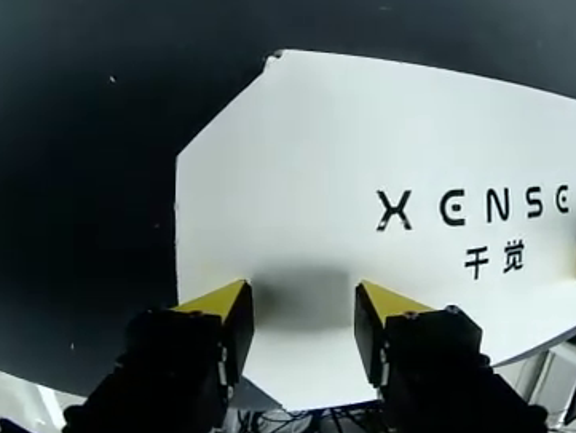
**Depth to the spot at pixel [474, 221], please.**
5.4 inches

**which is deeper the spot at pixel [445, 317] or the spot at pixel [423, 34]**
the spot at pixel [423, 34]

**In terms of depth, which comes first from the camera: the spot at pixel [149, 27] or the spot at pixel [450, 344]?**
the spot at pixel [450, 344]

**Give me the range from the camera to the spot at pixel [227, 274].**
5.0 inches

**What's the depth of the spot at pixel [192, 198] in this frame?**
5.0 inches

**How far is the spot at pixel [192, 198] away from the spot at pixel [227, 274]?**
1.2 inches

